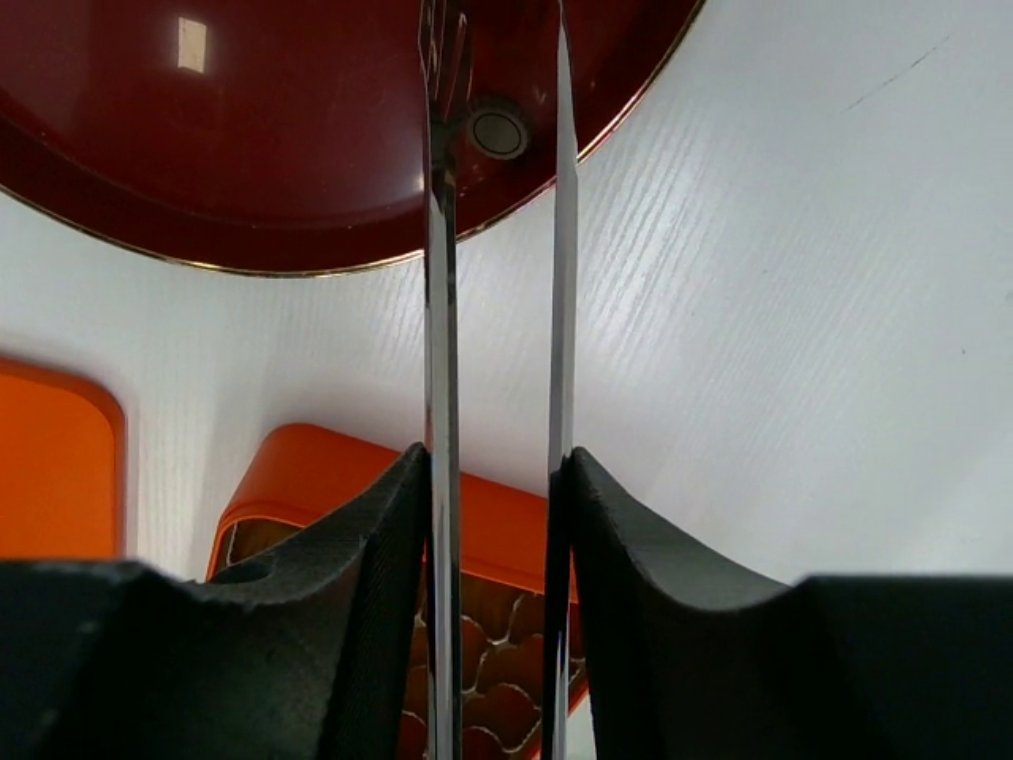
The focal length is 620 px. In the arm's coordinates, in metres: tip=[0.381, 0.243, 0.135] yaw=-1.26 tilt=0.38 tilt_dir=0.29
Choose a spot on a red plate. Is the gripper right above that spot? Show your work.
Red plate: pixel (241, 135)
Spot straight below the gripper: (501, 287)
Gap right in the picture ≈ -0.092 m
Gap up in the picture ≈ 0.059 m
Picture right, in the arm's axes = (cos(yaw), sin(yaw)) = (cos(-1.26), sin(-1.26)) = (0.306, -0.952)
Picture up, in the arm's axes = (-sin(yaw), cos(yaw)) = (0.952, 0.306)
Move = gap right · picture right + gap up · picture up = -0.092 · (0.306, -0.952) + 0.059 · (0.952, 0.306) = (0.028, 0.106) m
New position = tip + move = (0.381, 0.243) + (0.028, 0.106) = (0.409, 0.349) m
Distance to move = √(0.028² + 0.106²) = 0.110 m
Lined up (within 0.02 m)? 0.110 ≥ 0.02, so no
